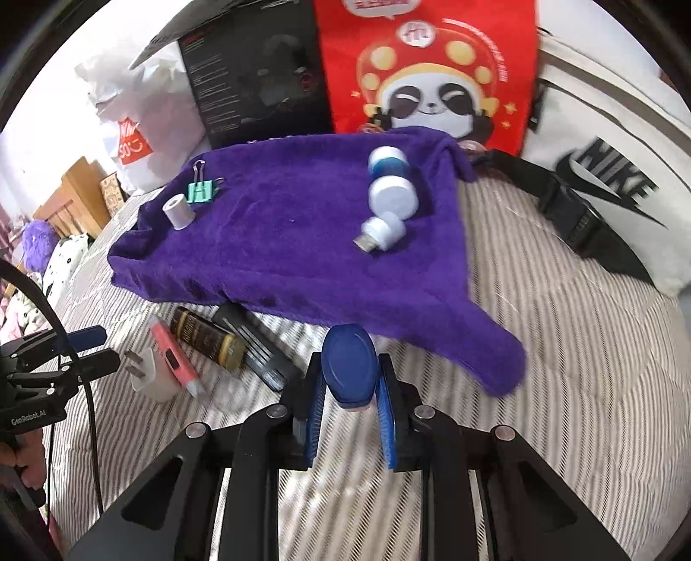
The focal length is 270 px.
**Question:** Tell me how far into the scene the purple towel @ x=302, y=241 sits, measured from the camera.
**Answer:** 8.2in

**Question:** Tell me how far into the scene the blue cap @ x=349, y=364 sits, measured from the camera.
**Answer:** 4.0in

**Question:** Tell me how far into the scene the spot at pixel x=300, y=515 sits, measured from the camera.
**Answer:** 4.0in

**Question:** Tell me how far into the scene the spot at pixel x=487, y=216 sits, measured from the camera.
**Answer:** 8.4in

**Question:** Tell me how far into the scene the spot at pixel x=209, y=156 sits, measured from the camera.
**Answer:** 11.7in

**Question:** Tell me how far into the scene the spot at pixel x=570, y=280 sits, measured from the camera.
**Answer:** 6.5in

